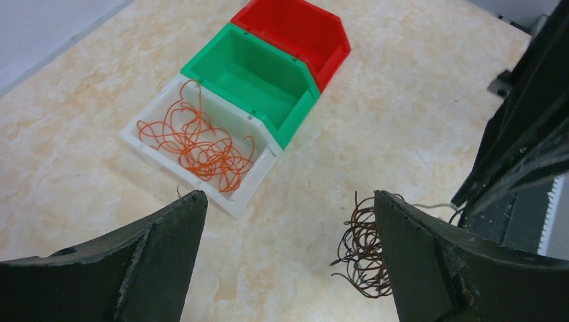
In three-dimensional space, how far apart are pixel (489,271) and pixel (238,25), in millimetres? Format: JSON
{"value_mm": 470}
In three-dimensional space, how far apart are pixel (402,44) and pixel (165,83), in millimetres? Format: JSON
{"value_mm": 463}
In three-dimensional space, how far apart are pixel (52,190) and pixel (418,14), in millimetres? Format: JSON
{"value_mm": 745}
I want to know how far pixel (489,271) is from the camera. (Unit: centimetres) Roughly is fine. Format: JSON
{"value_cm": 6}
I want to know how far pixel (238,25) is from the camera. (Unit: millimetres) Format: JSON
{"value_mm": 451}
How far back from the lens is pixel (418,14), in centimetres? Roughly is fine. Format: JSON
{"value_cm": 62}
